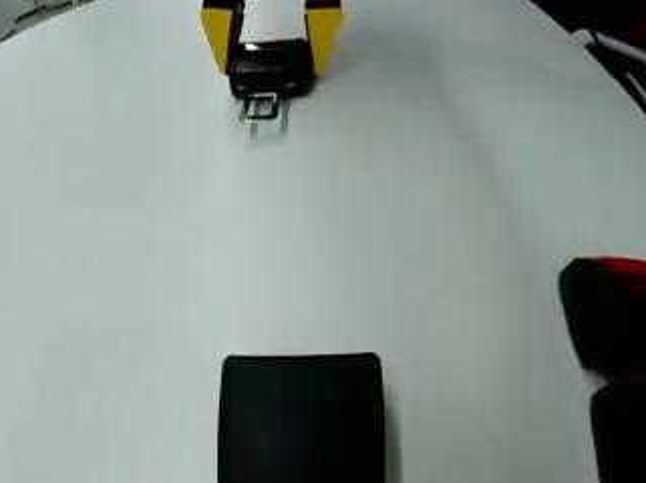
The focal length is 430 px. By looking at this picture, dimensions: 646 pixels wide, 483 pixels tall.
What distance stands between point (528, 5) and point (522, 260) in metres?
0.39

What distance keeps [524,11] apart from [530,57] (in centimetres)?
13.6

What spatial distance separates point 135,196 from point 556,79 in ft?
1.02

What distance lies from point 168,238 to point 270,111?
0.10m

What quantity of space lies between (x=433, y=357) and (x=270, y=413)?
74mm

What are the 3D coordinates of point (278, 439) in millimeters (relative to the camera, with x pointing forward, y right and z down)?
(100, -11, 50)

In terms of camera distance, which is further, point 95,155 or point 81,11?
point 81,11

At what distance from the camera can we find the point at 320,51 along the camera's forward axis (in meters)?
0.24

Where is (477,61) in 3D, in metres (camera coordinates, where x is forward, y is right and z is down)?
(0.293, 0.117, -0.143)

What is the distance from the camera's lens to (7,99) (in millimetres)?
319

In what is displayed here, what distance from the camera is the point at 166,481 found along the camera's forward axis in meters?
0.12

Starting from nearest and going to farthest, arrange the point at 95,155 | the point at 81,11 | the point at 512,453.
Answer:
the point at 512,453 < the point at 95,155 < the point at 81,11

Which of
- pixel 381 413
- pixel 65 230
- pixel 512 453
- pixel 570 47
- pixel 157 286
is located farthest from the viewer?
pixel 570 47

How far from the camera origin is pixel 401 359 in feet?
0.50

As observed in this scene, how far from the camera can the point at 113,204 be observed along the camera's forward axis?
0.21 m

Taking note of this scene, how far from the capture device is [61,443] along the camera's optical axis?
0.432 feet

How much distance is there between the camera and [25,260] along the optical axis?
18.9cm

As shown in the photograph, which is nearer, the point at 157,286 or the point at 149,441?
the point at 149,441

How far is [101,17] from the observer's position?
1.388ft

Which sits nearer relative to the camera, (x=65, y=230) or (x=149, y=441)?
(x=149, y=441)

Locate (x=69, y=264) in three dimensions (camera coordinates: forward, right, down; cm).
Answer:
(18.5, -12.5, 0.6)

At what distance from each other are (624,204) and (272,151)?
204 mm

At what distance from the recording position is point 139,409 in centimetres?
14.1
